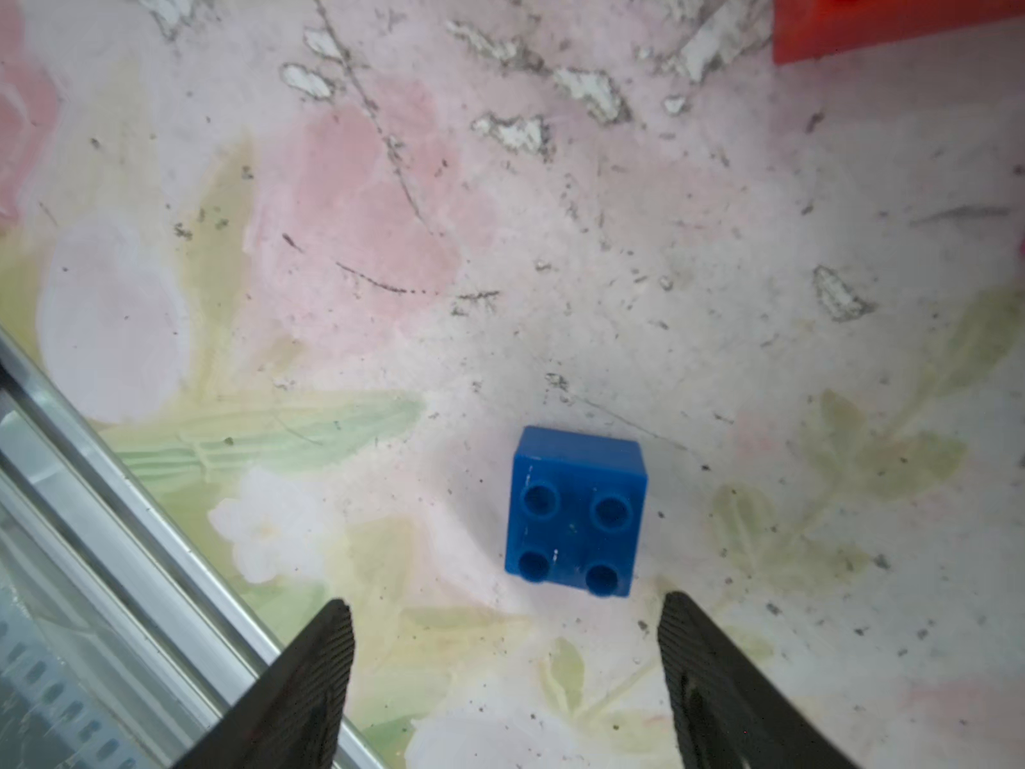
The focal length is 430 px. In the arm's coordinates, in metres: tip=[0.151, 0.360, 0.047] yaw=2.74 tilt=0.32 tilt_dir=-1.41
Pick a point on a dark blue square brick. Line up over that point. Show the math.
Dark blue square brick: at (576, 512)
Where the gripper would land: (512, 585)
Offset right in the image ≈ 0.015 m
Offset up in the image ≈ 0.018 m
Image right, in the arm's axes = (cos(yaw), sin(yaw)) = (cos(2.74), sin(2.74)) = (-0.920, 0.391)
Image up, in the arm's axes = (-sin(yaw), cos(yaw)) = (-0.391, -0.920)
Move = offset right × image right + offset up × image up = 0.015 × (-0.920, 0.391) + 0.018 × (-0.391, -0.920) = (-0.021, -0.011) m
Target = tip + move = (0.151, 0.360) + (-0.021, -0.011) = (0.130, 0.349) m
Length of the move = √((-0.021)² + (-0.011)²) = 0.024 m
Lined up to begin with (within 0.02 m)? 0.024 ≥ 0.02, so no
